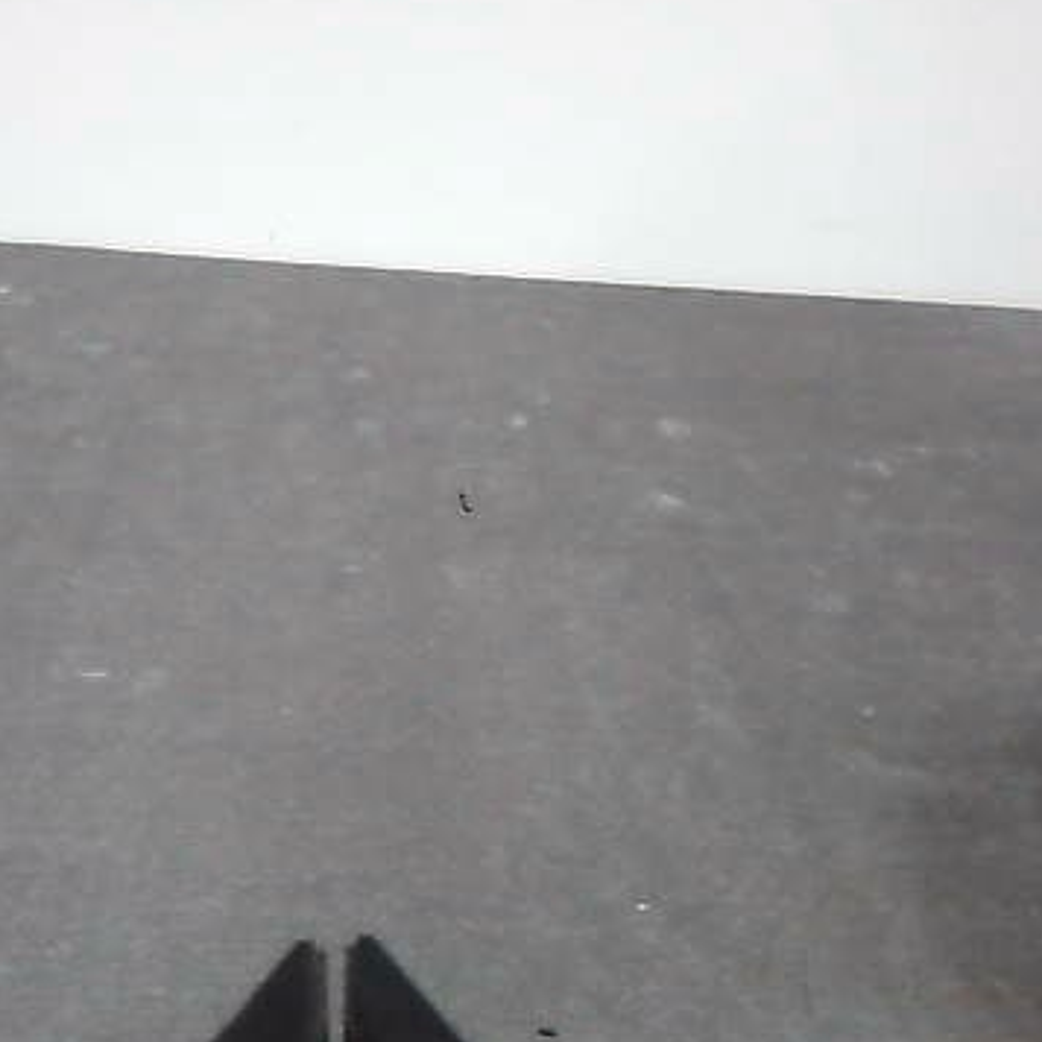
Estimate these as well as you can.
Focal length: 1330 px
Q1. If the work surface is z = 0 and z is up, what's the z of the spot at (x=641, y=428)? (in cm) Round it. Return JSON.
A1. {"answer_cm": 0}

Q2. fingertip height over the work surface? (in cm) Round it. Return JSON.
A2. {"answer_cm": 11}

